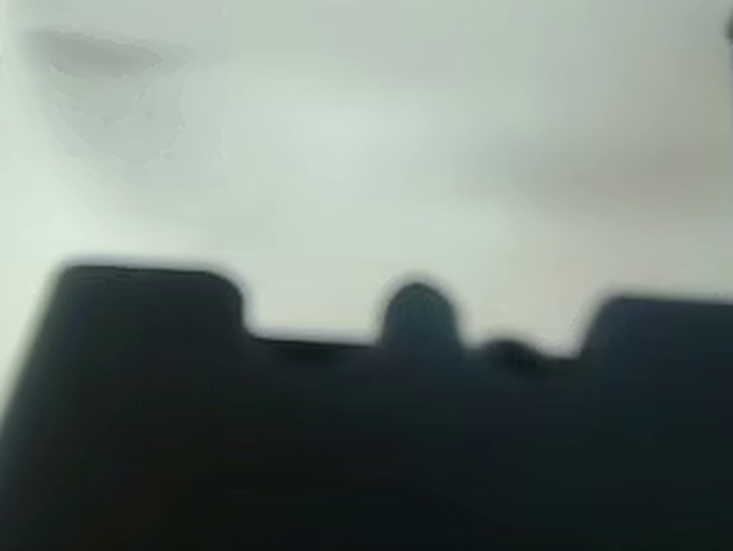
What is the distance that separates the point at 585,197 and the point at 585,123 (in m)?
0.011

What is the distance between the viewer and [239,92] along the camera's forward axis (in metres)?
0.115

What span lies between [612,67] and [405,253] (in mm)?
40

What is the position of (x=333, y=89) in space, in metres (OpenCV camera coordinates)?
(-0.005, -0.026, 0.114)

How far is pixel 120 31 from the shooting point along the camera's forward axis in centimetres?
11.2

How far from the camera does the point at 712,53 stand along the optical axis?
0.107 meters

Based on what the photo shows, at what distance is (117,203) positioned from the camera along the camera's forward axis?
12.4cm

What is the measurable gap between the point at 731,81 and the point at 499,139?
3.2cm

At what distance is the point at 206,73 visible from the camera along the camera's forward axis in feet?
0.373

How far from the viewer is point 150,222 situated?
0.126 m

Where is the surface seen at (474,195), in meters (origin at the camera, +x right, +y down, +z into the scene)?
(0.016, -0.012, 0.119)

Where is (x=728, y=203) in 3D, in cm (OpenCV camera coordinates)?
(5.2, -1.0, 11.7)

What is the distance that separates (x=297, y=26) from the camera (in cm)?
11.0

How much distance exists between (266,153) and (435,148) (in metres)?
0.025

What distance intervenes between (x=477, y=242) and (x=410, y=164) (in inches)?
0.61

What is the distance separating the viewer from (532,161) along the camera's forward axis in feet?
0.380

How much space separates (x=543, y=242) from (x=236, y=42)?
0.053 metres

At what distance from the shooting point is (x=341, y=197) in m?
0.121
